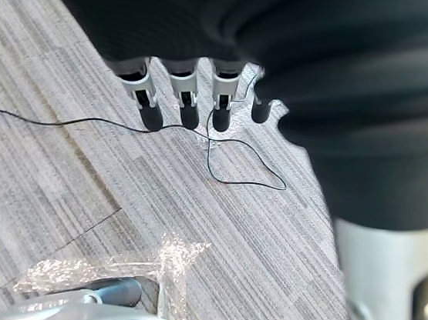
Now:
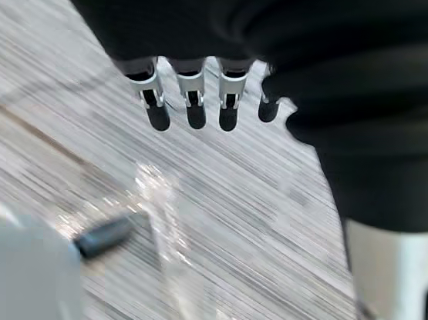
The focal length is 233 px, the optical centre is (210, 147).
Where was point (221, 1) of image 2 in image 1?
on the gripper
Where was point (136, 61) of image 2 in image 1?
on the gripper
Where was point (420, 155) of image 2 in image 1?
on the gripper
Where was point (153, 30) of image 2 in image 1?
on the gripper
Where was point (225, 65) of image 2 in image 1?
on the gripper
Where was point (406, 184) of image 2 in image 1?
on the gripper
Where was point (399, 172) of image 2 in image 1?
on the gripper
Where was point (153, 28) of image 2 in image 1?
on the gripper
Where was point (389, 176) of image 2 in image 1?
on the gripper
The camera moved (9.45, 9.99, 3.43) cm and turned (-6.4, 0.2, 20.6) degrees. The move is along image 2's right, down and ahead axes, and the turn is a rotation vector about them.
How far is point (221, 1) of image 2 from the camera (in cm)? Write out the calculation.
Match in image 1: it moves with the camera, so can't triangulate
Depth ≈ 6.2 cm
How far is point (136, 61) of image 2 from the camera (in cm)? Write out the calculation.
Match in image 1: it moves with the camera, so can't triangulate
Depth ≈ 10.0 cm
